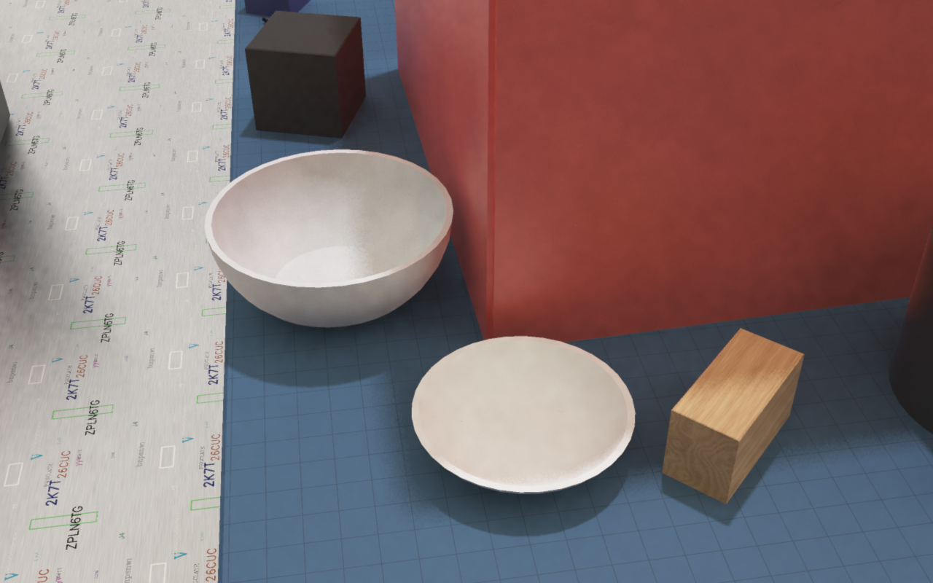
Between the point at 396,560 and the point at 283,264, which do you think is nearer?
the point at 396,560

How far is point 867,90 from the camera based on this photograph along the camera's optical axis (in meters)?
0.455

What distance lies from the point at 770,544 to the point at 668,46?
0.195m

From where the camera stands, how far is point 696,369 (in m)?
0.493

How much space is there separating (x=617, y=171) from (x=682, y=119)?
0.034 m

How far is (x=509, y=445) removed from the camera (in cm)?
45.1

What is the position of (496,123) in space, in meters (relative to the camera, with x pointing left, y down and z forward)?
(-0.012, -0.066, 0.431)

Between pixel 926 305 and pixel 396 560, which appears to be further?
pixel 926 305

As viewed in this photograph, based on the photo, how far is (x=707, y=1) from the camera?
41.6cm

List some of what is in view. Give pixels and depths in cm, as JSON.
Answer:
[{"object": "block", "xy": [307, 73], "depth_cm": 63.7}]

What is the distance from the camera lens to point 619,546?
414 millimetres

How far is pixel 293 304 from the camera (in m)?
0.476

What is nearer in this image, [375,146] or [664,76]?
[664,76]

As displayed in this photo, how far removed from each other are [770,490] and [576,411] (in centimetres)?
8.5

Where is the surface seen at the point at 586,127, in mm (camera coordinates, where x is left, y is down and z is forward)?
(-48, -66, 440)

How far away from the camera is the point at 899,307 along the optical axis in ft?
1.733

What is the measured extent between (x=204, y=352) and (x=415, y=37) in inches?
43.03

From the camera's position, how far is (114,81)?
7.627ft
